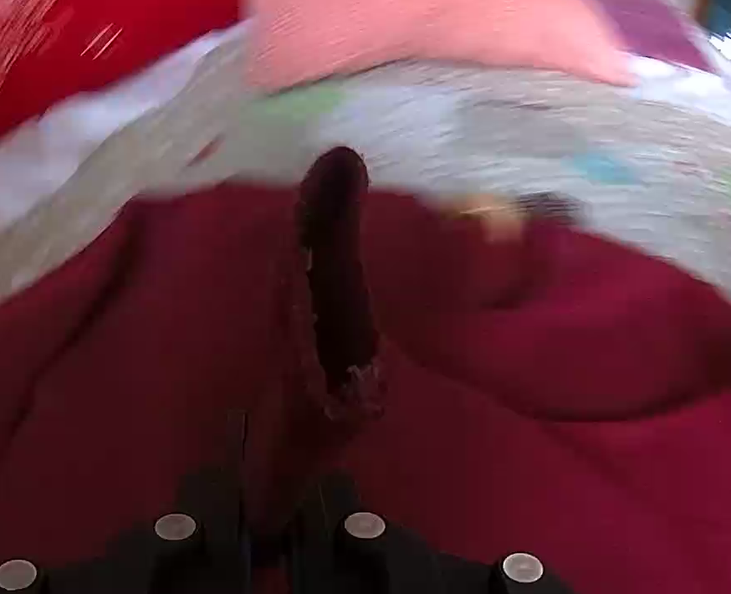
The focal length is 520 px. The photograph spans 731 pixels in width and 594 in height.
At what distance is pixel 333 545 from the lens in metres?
0.08

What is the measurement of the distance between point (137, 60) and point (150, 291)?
0.40 m

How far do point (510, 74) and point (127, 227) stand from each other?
0.41 m

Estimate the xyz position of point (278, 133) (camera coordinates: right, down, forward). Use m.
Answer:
(-0.065, -0.128, 0.384)

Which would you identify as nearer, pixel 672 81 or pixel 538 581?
pixel 538 581

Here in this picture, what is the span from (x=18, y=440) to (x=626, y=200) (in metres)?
0.40

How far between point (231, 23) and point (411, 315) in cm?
56.0

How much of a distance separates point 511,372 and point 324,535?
13.4cm

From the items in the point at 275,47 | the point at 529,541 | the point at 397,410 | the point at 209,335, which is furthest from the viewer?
the point at 275,47

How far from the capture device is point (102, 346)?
0.22 m

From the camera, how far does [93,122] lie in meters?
0.40

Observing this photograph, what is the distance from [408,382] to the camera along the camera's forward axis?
185 mm

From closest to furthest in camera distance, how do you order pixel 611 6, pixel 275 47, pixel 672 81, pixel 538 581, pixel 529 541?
pixel 538 581 → pixel 529 541 → pixel 275 47 → pixel 672 81 → pixel 611 6

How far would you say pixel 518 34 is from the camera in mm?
478

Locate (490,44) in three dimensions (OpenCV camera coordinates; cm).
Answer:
(14.2, -25.8, 48.2)

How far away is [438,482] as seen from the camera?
16.1 cm

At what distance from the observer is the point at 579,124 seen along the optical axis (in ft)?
1.38

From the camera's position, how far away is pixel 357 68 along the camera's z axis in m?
0.47

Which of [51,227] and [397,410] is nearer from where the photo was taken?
[397,410]

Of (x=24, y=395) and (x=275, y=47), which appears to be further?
(x=275, y=47)

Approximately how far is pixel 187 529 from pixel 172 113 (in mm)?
415

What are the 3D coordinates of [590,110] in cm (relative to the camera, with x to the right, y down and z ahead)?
(22.7, -17.5, 44.6)

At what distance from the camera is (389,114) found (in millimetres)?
408
